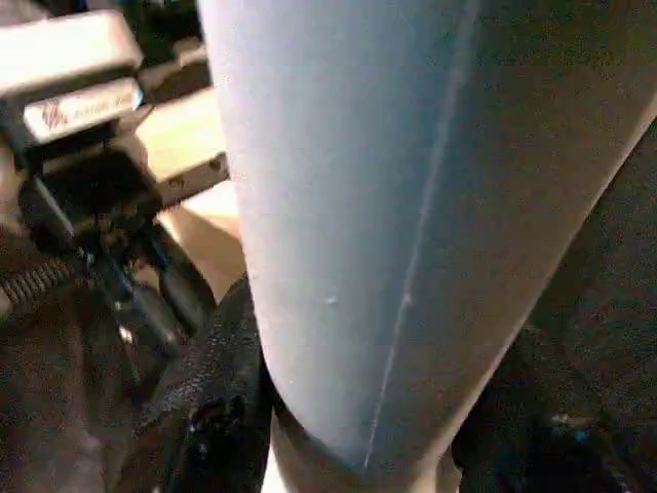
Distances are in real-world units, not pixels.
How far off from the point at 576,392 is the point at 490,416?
0.052 ft

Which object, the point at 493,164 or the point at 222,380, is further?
the point at 222,380

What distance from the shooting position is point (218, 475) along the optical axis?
64mm

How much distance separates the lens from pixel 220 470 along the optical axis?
6.4cm

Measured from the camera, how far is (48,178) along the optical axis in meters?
0.18

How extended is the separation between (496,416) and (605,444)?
0.71 inches

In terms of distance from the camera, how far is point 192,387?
0.07 m

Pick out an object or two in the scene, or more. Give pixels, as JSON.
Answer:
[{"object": "tube", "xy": [411, 205]}]

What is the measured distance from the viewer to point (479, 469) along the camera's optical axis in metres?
0.08

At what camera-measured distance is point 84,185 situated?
0.607ft

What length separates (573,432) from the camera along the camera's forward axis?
0.208ft

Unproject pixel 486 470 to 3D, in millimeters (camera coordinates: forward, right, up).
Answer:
(75, 30, -41)

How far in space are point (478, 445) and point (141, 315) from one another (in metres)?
0.16

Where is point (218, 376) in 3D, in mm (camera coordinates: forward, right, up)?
(70, -19, -22)

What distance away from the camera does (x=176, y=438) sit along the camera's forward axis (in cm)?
6.1
